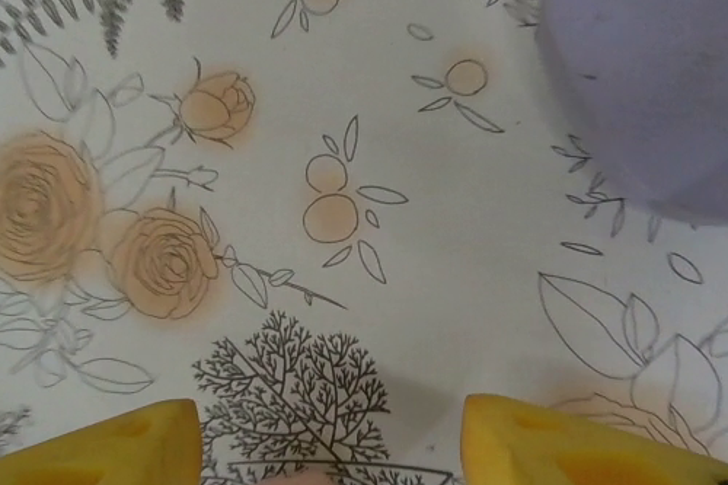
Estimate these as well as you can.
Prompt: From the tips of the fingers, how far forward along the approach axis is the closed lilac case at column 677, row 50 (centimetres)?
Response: Roughly 2.1 cm.

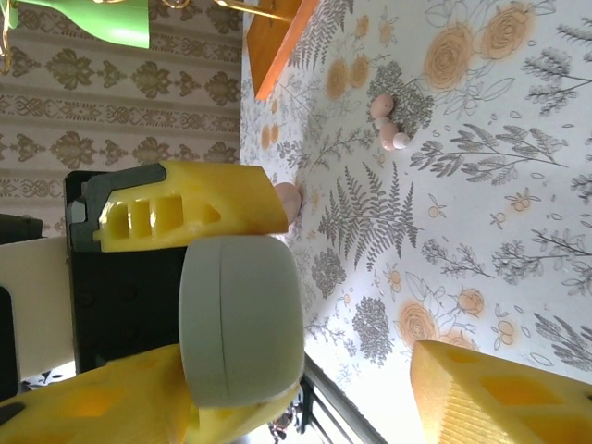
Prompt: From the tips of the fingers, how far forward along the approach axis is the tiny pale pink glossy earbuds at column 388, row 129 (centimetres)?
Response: Roughly 21.6 cm.

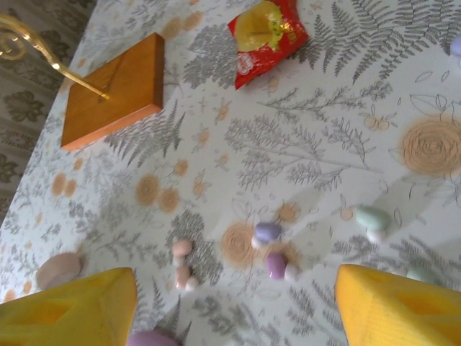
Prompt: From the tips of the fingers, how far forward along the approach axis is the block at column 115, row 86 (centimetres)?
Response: Roughly 36.0 cm.

